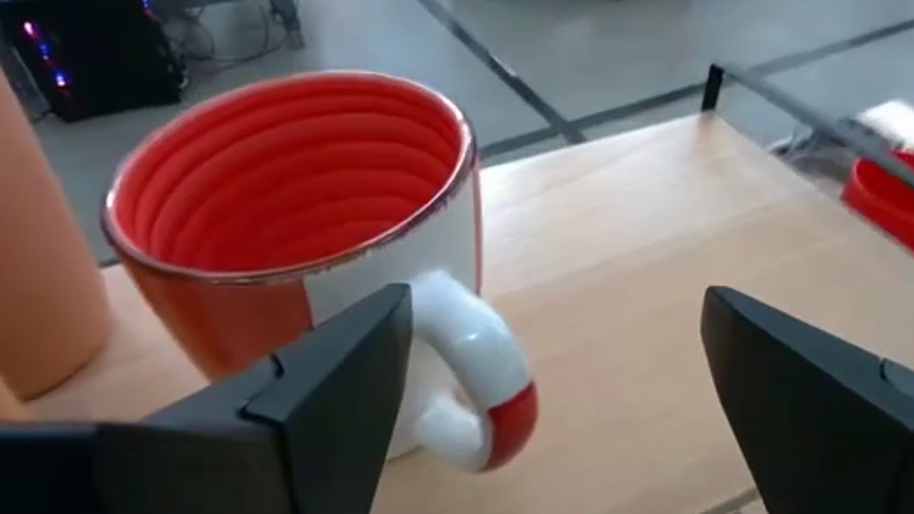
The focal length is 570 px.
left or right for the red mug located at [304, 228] left
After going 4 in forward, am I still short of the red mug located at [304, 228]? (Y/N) N
